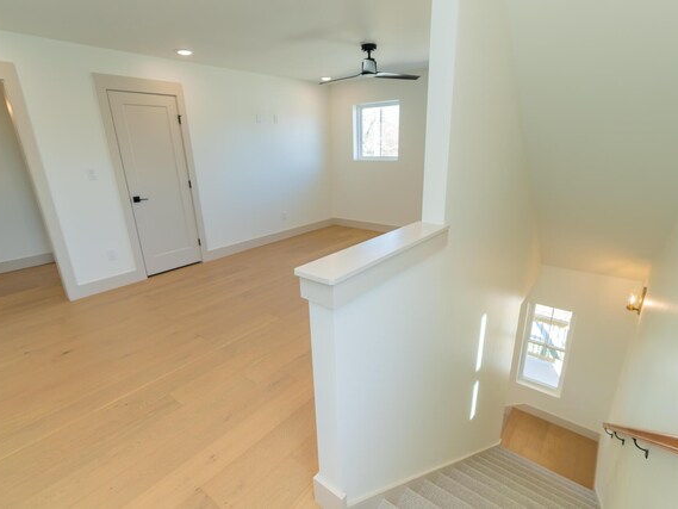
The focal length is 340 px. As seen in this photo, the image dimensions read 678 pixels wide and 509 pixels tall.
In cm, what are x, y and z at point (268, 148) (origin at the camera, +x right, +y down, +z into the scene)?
(-105, -159, 514)

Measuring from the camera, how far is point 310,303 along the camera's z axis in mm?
1200

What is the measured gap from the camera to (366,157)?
588 centimetres

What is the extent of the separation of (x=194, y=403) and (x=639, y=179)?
144 inches

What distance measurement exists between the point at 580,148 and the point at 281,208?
13.3ft

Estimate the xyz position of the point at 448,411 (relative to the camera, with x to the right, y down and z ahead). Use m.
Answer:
(0.79, 1.13, 2.42)

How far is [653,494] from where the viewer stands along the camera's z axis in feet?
5.15

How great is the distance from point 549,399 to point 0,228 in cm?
801

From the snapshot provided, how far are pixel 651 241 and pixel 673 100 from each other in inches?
74.7

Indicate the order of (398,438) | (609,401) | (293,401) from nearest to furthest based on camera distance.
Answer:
(398,438) < (293,401) < (609,401)

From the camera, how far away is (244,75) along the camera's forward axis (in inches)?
183

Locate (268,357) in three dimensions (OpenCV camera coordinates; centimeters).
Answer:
(-52, 77, 257)

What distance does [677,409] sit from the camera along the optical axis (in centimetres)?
157

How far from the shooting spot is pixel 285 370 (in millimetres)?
2416

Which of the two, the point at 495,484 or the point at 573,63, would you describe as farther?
the point at 495,484

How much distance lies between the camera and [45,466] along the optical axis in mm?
1730

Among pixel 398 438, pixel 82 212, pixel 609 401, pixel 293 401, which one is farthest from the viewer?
pixel 609 401

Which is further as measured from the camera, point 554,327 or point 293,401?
point 554,327

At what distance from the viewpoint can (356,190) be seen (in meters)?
6.07

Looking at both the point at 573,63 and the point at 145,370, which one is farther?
the point at 145,370

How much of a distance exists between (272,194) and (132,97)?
2.15m

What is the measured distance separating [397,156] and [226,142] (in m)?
2.61

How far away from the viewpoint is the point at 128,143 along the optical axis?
3743 mm
